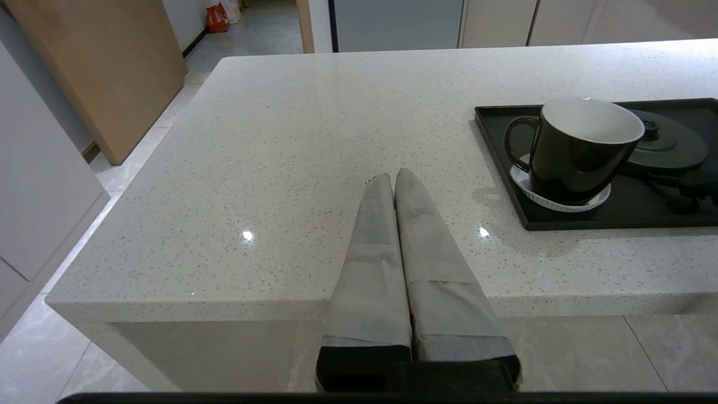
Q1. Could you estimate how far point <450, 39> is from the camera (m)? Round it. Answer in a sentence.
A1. Seen from the camera, point <450, 39> lies at a depth of 1.79 m.

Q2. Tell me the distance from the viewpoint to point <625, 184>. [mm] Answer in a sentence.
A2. The range from the camera to point <625, 184> is 432 mm.

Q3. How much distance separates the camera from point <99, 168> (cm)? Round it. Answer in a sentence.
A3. Relative to the camera, point <99, 168> sits at a depth of 202 cm.

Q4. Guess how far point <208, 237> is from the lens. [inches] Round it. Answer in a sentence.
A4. Point <208, 237> appears at a camera distance of 16 in.

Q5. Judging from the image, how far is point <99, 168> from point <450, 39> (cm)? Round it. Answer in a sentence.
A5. The real-world distance between point <99, 168> and point <450, 39> is approximately 201 cm.

